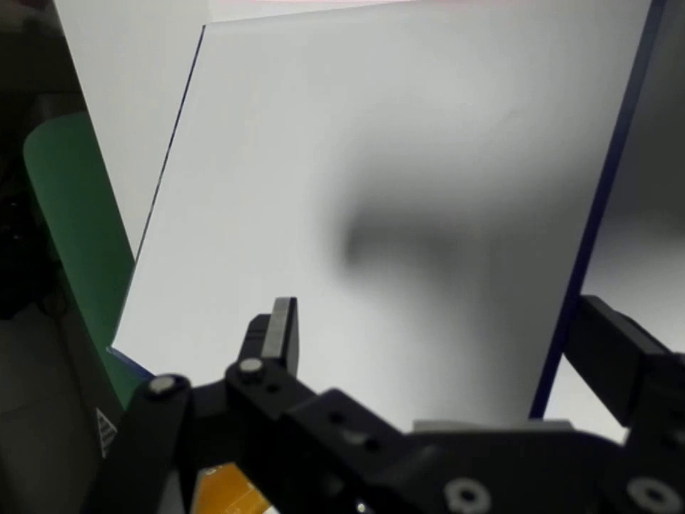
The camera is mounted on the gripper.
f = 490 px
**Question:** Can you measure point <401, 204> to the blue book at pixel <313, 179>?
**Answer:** From point <401, 204> to the blue book at pixel <313, 179> it is 4.6 cm.

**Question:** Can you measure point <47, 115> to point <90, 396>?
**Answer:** From point <47, 115> to point <90, 396> it is 94.7 cm.

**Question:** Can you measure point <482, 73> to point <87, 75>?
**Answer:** From point <482, 73> to point <87, 75> it is 42.2 cm.

